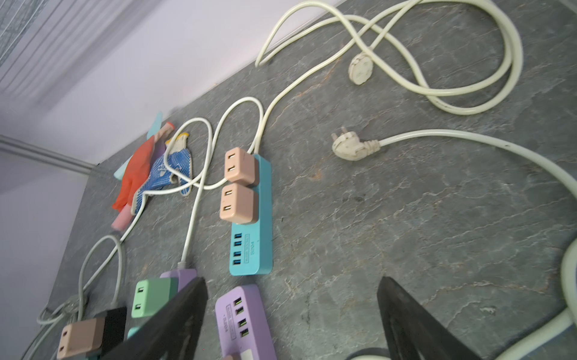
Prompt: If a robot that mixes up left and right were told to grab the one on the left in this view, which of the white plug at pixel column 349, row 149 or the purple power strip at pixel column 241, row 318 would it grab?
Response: the white plug

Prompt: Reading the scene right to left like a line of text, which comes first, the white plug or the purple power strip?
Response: the white plug

